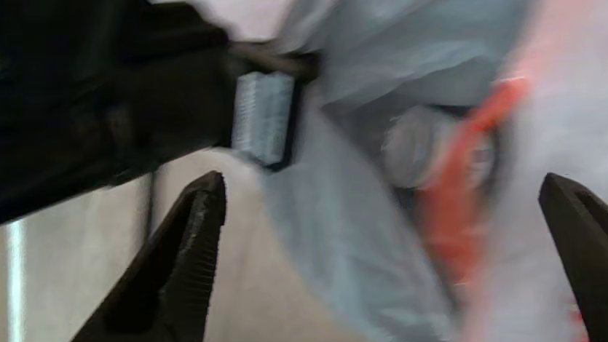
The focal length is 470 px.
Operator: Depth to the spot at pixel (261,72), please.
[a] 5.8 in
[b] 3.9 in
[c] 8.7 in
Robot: [c] 8.7 in
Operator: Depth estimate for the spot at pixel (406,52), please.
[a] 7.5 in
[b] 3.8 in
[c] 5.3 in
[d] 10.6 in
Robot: [d] 10.6 in
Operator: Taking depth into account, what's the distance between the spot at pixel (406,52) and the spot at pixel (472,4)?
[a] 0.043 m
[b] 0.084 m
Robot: [a] 0.043 m
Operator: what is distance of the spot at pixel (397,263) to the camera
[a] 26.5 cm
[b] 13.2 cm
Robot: [a] 26.5 cm
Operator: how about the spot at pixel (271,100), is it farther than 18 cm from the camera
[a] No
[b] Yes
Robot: [b] Yes
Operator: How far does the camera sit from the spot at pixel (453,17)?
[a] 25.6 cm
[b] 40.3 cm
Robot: [a] 25.6 cm
